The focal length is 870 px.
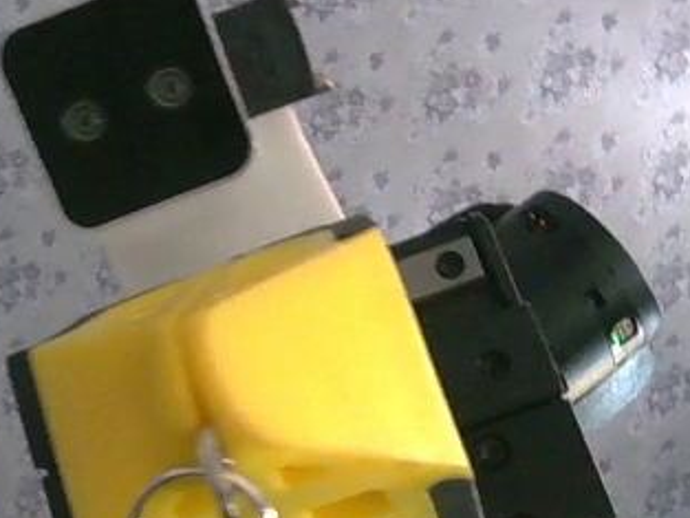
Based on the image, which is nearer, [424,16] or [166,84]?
[166,84]

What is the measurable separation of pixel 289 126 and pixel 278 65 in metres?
0.013

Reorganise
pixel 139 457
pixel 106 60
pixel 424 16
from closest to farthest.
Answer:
pixel 139 457 < pixel 106 60 < pixel 424 16

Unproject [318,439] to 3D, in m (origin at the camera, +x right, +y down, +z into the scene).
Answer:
(-0.003, 0.019, 0.091)

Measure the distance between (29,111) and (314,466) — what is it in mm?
109

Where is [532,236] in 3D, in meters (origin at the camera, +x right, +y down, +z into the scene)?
(0.052, -0.006, 0.246)

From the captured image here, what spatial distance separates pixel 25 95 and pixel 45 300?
53.7cm

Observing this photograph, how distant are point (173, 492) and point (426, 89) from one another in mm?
607

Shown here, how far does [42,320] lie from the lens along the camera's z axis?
2.205 feet

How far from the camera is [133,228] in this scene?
0.575 ft

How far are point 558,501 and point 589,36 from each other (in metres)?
0.577

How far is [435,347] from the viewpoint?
0.173 metres

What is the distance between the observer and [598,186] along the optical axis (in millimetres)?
687

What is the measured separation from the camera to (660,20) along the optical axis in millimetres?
676

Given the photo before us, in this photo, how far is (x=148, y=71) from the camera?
17.1 cm

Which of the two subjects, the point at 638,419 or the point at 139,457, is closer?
the point at 139,457

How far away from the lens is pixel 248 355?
0.090 m

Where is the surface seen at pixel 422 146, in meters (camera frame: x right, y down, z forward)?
(0.058, -0.085, 0.676)

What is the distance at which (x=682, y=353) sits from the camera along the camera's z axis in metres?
0.704

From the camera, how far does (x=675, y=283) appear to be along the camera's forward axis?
0.698 meters

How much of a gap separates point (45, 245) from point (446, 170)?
1.038 ft

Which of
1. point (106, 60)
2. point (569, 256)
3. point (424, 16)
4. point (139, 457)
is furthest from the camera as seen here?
point (424, 16)

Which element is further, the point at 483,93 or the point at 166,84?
the point at 483,93
